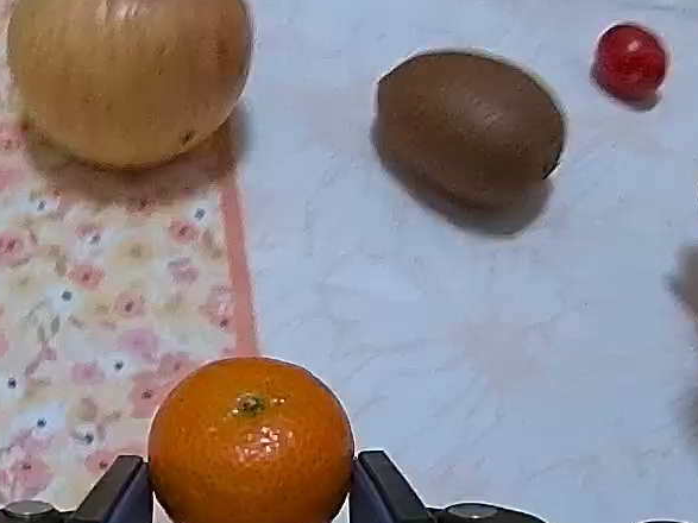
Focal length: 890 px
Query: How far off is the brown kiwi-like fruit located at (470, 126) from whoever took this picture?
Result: About 25.8 cm from the camera.
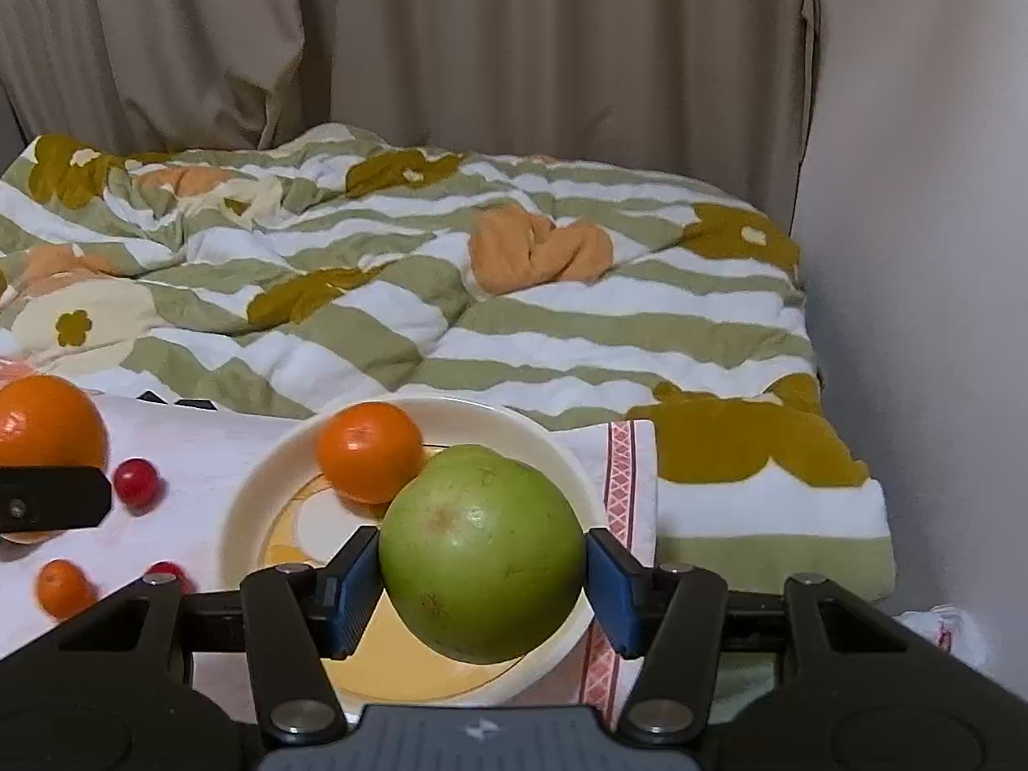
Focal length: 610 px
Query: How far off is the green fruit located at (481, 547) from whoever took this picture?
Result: About 11.6 cm from the camera.
